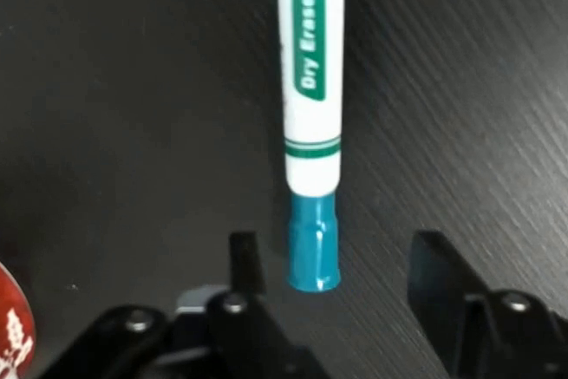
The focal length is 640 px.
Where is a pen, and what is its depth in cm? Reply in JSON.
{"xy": [314, 254], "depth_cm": 20.7}
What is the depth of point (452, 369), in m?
0.140
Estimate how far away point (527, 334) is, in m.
0.111
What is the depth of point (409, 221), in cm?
21.3
